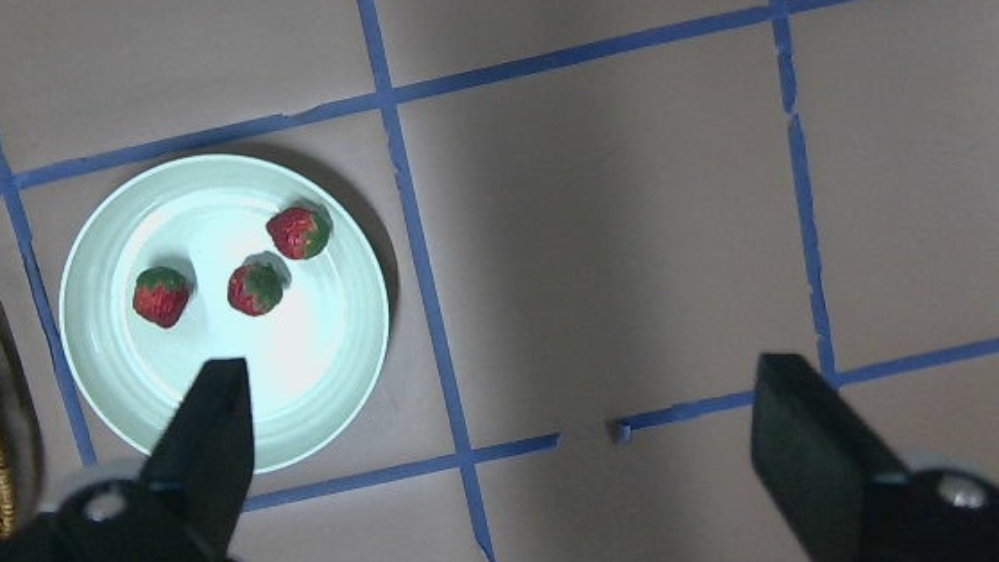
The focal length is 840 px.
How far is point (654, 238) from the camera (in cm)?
51.9
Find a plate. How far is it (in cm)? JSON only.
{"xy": [194, 215], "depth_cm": 50.7}
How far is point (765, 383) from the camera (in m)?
0.140
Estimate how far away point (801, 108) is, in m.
0.507
